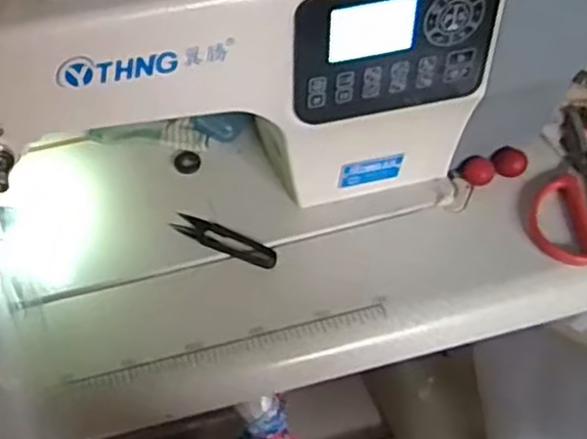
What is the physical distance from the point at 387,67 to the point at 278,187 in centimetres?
16.6

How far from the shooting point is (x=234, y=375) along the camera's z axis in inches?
22.58

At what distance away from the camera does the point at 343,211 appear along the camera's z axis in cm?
66.2

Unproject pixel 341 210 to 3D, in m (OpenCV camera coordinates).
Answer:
(0.040, -0.008, 0.661)

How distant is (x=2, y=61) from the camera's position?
445 millimetres

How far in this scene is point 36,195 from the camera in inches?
28.66

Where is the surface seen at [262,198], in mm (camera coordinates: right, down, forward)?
(-29, -20, 662)

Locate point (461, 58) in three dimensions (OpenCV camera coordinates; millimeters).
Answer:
(121, -119, 562)

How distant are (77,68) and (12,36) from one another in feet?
0.16

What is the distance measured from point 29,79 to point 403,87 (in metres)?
0.27

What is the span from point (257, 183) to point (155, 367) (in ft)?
0.67

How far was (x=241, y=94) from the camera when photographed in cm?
52.8

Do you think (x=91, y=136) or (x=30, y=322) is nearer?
(x=30, y=322)

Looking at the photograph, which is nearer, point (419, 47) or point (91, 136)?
point (419, 47)

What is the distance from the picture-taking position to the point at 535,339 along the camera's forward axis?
957 mm

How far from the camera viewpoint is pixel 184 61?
0.50 metres

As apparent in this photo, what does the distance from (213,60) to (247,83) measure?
0.107 ft

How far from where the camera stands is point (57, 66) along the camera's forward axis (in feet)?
1.53

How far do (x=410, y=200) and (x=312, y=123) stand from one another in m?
0.15

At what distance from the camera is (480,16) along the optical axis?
541 millimetres
